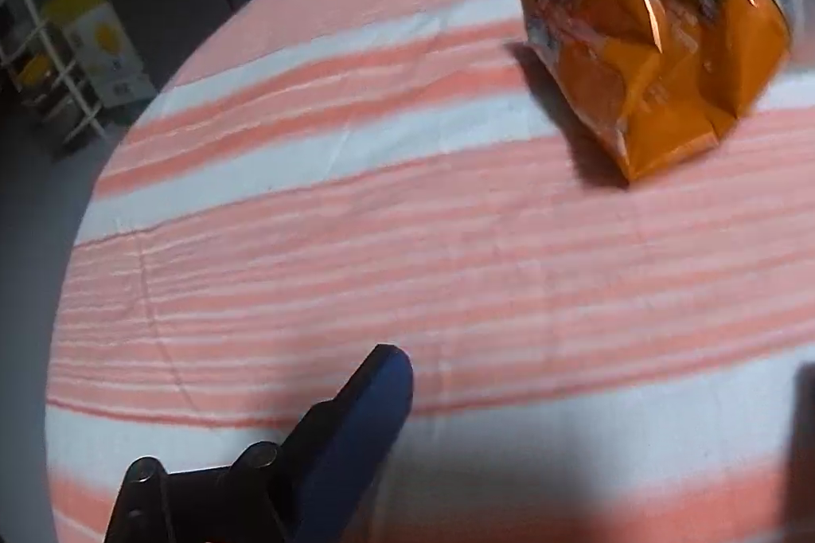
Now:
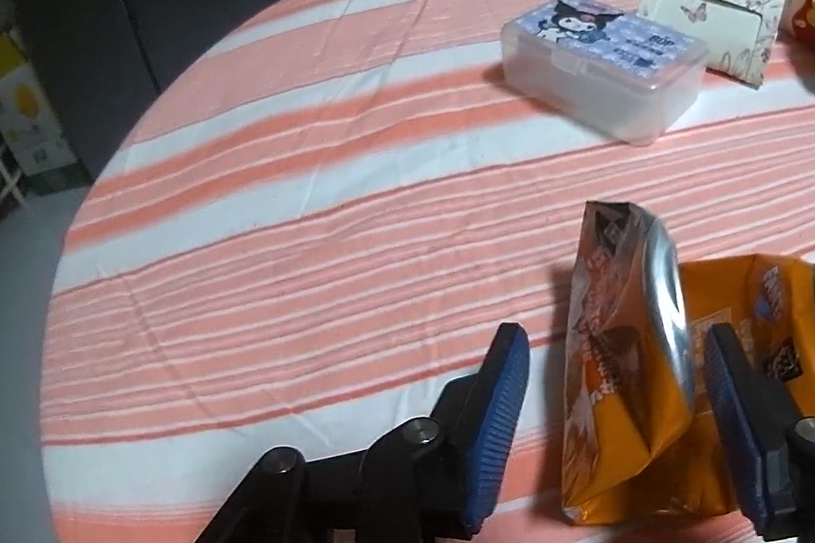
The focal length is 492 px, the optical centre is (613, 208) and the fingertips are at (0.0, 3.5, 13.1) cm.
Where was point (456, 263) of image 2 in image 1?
[492, 262]
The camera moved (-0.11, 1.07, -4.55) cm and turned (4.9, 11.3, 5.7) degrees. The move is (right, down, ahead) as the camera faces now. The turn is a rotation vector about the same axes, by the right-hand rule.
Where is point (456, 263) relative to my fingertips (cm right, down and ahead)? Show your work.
Match in image 1: (492, 262)
Lens distortion: small
Corrected for the turn = (492, 262) rotated by (-4.9, -11.3, -5.7) degrees = (389, 329)
Shift in x = 389 - 456 = -67 px
Pixels from centre = 389 - 613 = -224 px
Depth = (focal length * move right - pixels from centre * move ahead) / shift = (492 * (-0.11) - (-224) * (-4.55)) / (-67) = (-54.12 - 1019.2) / (-67) = -1073.32 / (-67) = 16.0 cm
Right of the camera: about -5.3 cm
Down from the camera: about 1.9 cm
Offset = (right, down, depth) - fingertips = (-5.3, 1.9, 16.0) - (0.0, 3.5, 13.1) = (-5.3, -1.6, 2.9) cm
Between the fingers? no
